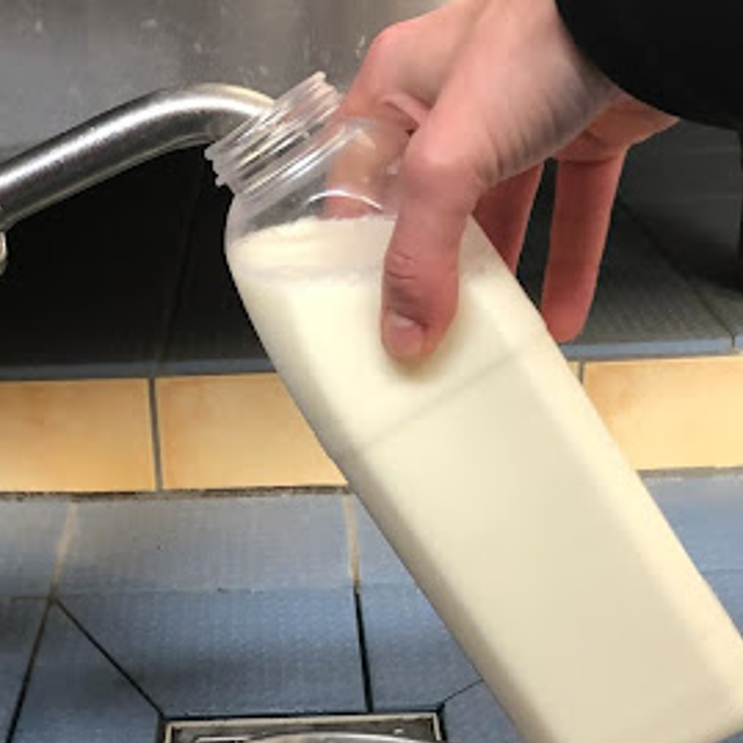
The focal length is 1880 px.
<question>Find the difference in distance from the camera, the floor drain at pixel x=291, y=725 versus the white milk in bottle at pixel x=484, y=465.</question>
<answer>Just about 302 mm.</answer>
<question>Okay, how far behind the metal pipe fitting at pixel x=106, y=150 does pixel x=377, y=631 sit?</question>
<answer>It's 268 mm deeper.</answer>
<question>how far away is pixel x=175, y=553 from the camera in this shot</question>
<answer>Close to 1080 mm.</answer>
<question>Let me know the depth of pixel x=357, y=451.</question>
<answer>Roughly 611 mm from the viewpoint.</answer>
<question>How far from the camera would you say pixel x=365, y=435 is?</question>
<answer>About 608 mm from the camera.</answer>
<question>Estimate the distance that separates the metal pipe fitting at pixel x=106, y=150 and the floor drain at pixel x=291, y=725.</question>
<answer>Just about 320 mm.</answer>
